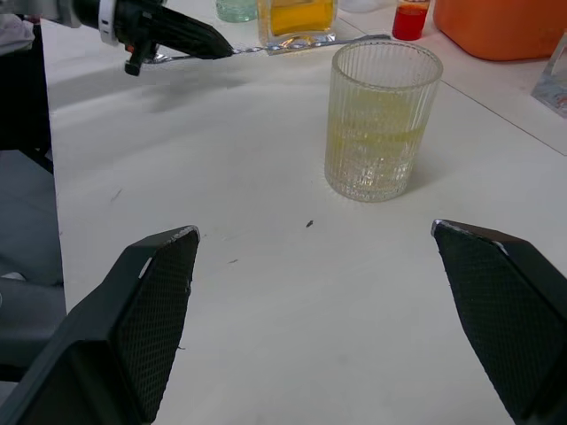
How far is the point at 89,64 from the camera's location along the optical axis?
0.419 metres

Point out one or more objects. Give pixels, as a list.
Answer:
- glass [381, 119]

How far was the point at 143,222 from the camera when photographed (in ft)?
0.825

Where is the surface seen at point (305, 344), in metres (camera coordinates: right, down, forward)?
(0.013, 0.073, 0.190)

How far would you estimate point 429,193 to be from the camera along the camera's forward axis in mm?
266

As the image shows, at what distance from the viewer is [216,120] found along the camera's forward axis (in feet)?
1.100

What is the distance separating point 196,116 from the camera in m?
0.341

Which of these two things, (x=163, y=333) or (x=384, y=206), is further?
(x=384, y=206)

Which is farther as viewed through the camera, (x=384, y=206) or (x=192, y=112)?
(x=192, y=112)

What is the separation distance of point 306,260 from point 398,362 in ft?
0.261

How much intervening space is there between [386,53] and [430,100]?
55 millimetres

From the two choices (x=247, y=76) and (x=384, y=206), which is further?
(x=247, y=76)

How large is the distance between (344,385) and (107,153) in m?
0.265

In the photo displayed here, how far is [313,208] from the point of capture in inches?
10.16

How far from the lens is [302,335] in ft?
0.634

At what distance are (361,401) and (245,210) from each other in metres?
0.145

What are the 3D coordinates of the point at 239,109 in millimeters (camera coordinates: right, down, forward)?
(-42, -101, 349)

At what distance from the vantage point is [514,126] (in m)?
0.325
